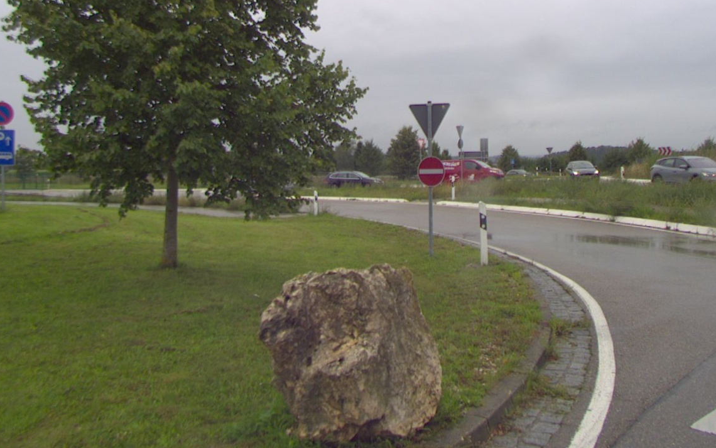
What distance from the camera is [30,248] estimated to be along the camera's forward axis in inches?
387

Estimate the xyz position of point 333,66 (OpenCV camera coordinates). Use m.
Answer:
(-0.38, -2.33, 9.44)

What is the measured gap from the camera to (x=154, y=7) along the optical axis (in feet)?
24.5

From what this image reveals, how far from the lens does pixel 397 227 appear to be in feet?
62.6

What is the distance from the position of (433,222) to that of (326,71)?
12636mm

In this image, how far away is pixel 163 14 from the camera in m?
7.09

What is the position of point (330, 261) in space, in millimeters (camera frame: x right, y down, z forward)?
(-498, 633, 11320)

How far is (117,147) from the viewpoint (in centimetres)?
698

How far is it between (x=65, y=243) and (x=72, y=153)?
449 cm

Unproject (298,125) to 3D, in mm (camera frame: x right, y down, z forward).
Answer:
(-770, -1229, 7975)

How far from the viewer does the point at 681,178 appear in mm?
24215

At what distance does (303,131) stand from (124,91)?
2.43 metres

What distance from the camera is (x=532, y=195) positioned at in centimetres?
2938

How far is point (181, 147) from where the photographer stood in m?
6.75

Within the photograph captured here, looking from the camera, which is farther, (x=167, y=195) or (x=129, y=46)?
(x=167, y=195)

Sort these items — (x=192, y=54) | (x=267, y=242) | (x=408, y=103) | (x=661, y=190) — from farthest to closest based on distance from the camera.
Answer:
1. (x=661, y=190)
2. (x=267, y=242)
3. (x=408, y=103)
4. (x=192, y=54)

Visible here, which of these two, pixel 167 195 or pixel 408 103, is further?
pixel 408 103

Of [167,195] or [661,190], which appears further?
[661,190]

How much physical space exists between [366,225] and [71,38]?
13.8m

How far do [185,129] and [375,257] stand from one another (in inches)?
226

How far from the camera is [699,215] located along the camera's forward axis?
633 inches

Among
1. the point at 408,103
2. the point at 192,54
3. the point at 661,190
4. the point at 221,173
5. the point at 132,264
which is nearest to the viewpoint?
the point at 221,173

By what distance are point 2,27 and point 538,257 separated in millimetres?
9366
